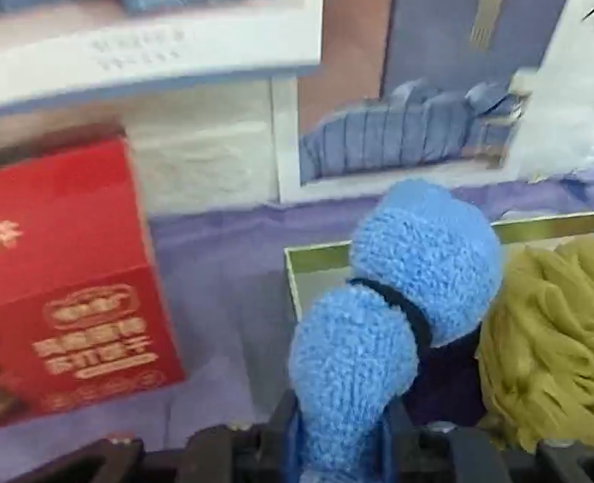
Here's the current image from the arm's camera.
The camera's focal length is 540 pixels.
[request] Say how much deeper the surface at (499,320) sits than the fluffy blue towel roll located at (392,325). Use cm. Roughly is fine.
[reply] By about 13 centimetres.
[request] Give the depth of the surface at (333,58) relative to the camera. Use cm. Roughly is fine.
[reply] Maybe 34 centimetres.
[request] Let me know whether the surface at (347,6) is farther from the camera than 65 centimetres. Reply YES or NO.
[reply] NO
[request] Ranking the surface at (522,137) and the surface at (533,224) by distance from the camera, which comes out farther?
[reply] The surface at (522,137) lies farther out.
